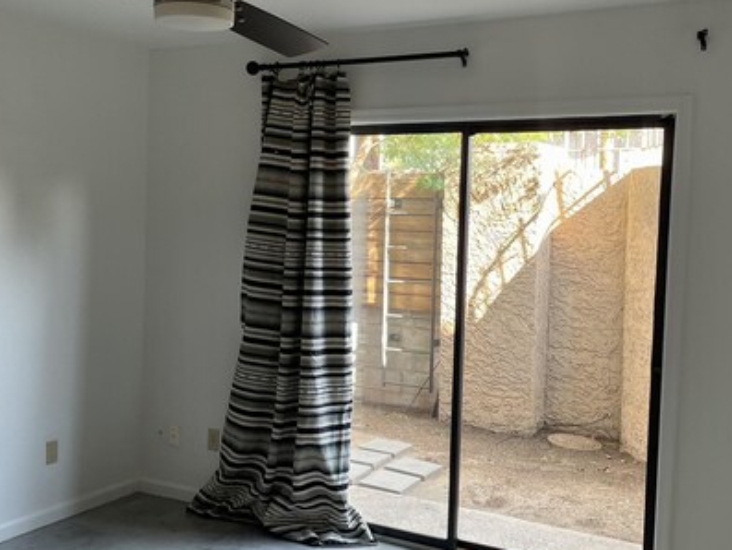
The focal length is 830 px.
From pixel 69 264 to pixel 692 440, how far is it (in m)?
2.91

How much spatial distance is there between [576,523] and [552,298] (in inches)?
39.4

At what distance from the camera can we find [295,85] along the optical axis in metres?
3.96

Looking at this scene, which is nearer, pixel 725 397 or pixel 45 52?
pixel 725 397

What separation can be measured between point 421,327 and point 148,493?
1.81m

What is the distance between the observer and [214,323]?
4.32 meters

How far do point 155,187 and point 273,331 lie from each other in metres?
1.11

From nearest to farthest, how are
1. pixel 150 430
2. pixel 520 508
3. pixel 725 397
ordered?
pixel 725 397
pixel 520 508
pixel 150 430

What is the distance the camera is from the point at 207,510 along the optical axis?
4.16 meters

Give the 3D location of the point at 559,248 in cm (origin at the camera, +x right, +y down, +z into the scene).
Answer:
(83, -12, 363)

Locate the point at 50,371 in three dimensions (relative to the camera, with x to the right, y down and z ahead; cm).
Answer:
(-154, 47, 398)

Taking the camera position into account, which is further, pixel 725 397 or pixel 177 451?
pixel 177 451

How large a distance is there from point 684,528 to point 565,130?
1674mm

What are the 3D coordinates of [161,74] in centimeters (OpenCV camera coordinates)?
(-110, -107, 442)

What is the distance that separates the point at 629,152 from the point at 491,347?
102cm

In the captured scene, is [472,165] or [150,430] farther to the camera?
[150,430]

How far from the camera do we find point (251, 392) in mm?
4049

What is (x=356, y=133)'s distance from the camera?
4.02 meters

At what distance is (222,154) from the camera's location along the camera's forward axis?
168 inches

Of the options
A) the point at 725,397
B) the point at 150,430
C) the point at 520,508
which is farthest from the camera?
the point at 150,430

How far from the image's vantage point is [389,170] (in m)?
3.98

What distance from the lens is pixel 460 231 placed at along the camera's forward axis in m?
3.77

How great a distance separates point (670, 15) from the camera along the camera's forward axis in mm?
3286
